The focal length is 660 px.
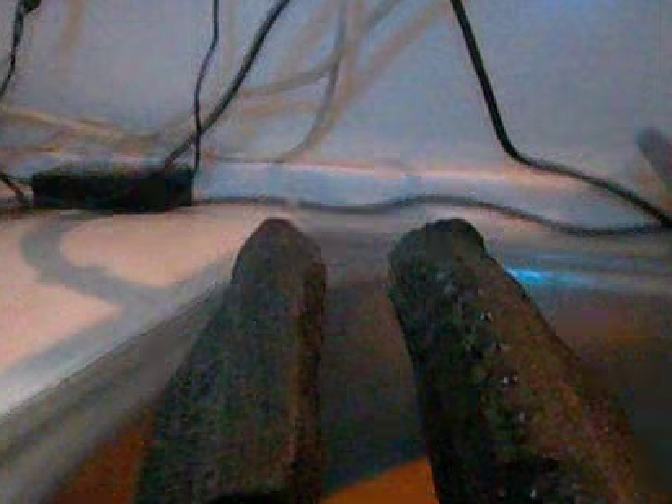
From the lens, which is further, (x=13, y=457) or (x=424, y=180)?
(x=424, y=180)

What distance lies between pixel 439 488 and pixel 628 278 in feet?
1.177

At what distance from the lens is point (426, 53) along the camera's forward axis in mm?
473

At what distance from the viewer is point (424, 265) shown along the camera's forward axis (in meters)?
0.088

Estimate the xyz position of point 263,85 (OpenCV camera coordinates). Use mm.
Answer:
(-61, -136, 522)

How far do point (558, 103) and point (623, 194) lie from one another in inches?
3.00

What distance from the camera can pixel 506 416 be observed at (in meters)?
0.063

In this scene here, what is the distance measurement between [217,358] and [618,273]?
375 mm

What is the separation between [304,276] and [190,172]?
1.594 ft

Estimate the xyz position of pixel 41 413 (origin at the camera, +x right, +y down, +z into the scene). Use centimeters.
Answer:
(-11.3, 6.2, 25.0)

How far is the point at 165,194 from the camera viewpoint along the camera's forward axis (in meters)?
0.544

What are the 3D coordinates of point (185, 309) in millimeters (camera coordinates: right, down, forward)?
(-83, 31, 354)

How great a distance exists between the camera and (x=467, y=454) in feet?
0.218

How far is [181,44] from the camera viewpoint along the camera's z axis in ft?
1.768

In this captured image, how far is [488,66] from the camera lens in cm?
45.7

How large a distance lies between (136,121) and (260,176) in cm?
13.3

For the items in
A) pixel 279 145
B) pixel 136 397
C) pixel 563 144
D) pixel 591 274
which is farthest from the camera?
pixel 279 145

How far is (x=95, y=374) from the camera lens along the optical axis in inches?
11.02

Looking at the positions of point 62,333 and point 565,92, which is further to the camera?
point 565,92

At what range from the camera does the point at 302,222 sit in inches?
19.66

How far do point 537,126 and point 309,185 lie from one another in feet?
0.610

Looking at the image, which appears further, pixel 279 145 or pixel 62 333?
pixel 279 145

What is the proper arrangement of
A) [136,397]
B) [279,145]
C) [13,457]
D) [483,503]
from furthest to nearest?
[279,145]
[136,397]
[13,457]
[483,503]
